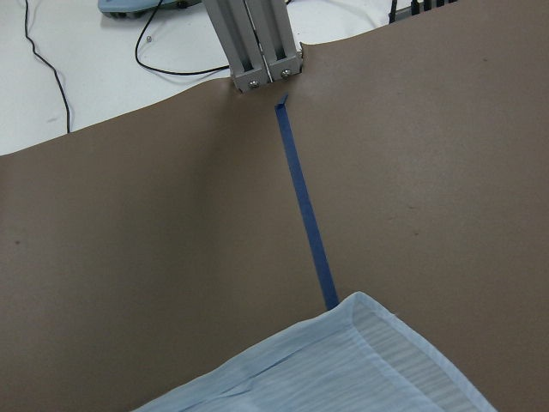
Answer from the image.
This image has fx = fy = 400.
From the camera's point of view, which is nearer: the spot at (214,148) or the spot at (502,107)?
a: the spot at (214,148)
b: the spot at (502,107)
b
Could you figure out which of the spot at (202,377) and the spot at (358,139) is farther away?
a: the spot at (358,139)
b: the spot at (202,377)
a
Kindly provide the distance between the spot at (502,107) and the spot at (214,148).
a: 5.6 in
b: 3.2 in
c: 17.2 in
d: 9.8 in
d
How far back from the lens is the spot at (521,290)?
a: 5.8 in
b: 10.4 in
b
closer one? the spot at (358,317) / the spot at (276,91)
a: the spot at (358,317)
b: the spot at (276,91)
a
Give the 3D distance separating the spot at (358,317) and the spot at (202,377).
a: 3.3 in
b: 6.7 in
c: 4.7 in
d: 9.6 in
c
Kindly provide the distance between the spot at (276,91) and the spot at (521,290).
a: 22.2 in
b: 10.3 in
b
